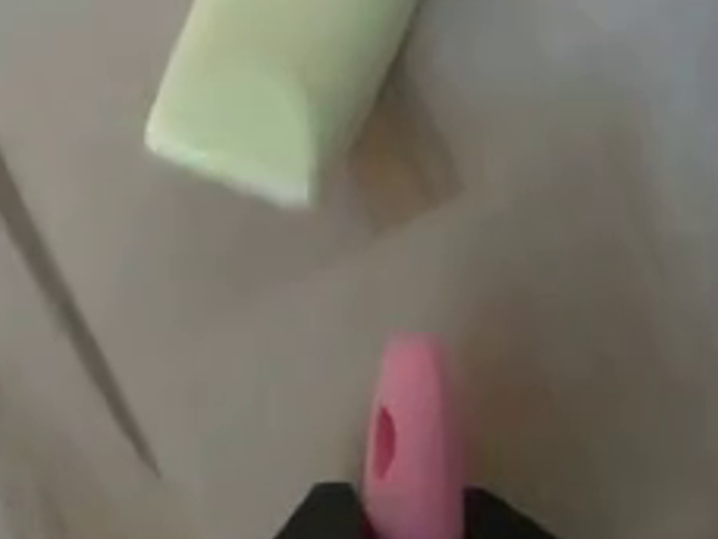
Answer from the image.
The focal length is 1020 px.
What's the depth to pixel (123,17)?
10.2 cm.

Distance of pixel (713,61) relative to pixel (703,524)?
Roughly 4.5 cm.

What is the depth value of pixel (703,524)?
Maybe 10.1 cm.

